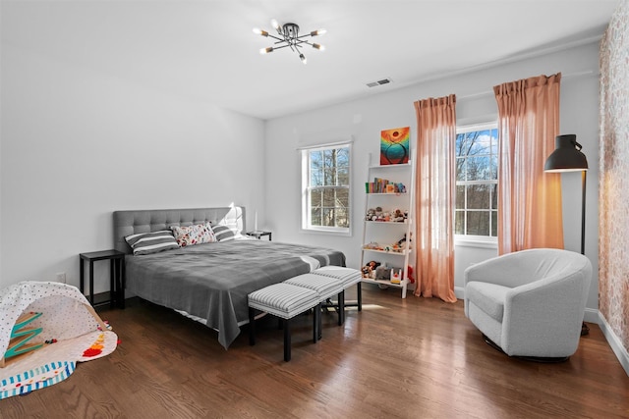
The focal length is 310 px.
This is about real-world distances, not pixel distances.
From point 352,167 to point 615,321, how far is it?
10.5ft

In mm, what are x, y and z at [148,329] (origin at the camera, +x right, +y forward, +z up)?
(-1547, 2887, -1120)

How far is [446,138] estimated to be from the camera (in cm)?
364

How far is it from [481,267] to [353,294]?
61.5 inches

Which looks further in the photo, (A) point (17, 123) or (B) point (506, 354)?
(A) point (17, 123)

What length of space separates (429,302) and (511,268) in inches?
41.0

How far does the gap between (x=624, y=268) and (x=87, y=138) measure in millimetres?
5107

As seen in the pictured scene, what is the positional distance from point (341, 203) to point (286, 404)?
334cm

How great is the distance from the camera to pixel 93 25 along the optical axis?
8.55 ft

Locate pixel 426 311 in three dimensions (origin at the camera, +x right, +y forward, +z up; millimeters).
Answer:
(1196, 3312, -1096)

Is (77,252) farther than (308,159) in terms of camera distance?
No

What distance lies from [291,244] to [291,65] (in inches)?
85.4

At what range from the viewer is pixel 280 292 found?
8.02ft

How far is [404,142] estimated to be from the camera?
4.04m

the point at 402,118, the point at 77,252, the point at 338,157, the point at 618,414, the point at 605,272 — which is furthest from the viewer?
the point at 338,157

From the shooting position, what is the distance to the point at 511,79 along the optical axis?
10.9ft

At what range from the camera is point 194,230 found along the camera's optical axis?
416 centimetres

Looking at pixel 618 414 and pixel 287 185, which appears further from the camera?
pixel 287 185

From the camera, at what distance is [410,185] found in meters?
3.98

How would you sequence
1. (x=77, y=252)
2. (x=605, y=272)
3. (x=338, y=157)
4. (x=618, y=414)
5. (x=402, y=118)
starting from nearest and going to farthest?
(x=618, y=414) → (x=605, y=272) → (x=77, y=252) → (x=402, y=118) → (x=338, y=157)

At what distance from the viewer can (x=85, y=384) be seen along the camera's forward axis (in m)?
2.03

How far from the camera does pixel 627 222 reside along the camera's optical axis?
2188 millimetres

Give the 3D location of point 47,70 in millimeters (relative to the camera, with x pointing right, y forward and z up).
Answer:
(-2751, 3186, 1439)
